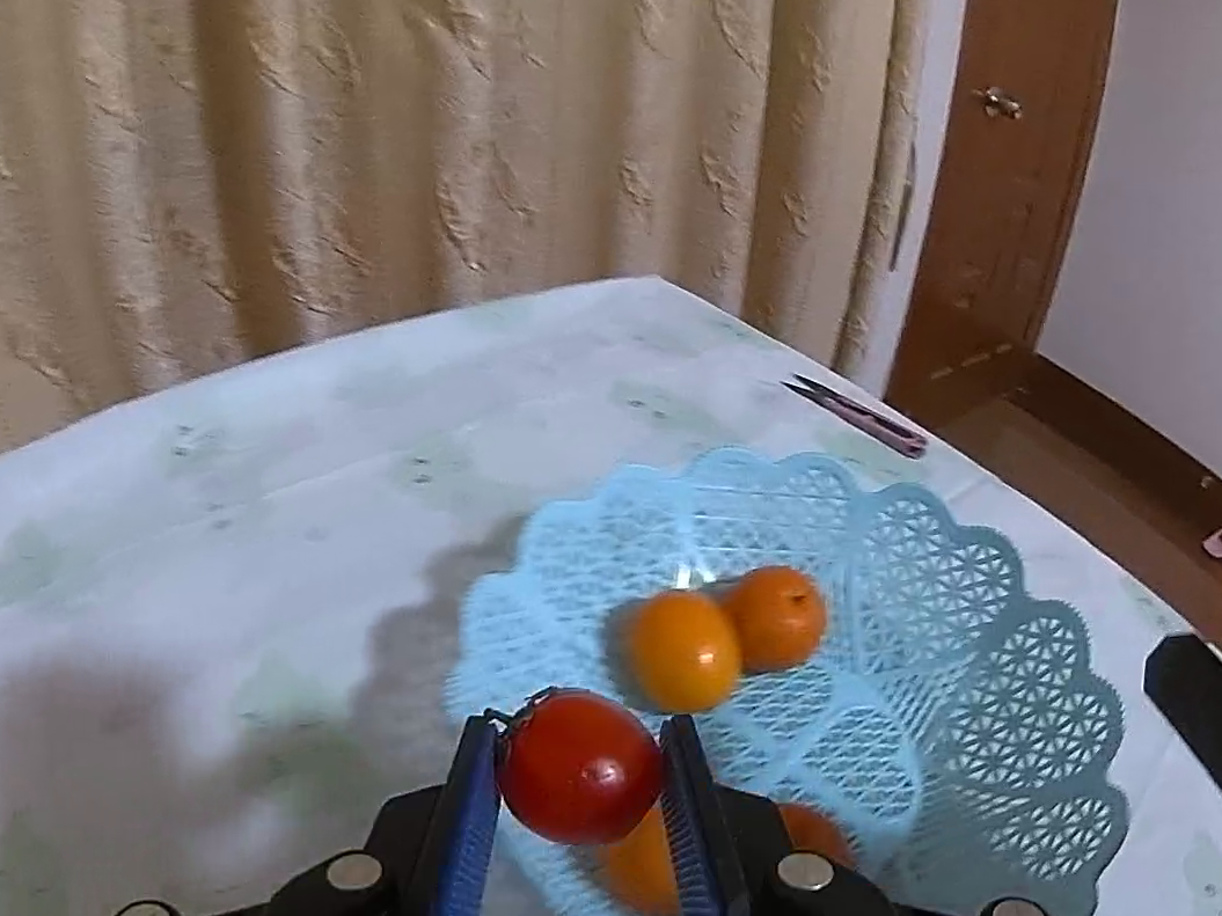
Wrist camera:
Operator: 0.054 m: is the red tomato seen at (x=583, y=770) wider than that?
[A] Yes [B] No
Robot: [B] No
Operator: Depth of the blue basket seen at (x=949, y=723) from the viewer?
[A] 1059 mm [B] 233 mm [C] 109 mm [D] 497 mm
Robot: [B] 233 mm
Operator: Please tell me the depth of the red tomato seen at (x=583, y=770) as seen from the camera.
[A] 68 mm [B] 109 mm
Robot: [B] 109 mm
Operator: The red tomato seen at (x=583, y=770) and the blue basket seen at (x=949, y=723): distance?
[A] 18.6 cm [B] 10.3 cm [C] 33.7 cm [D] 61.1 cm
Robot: [A] 18.6 cm
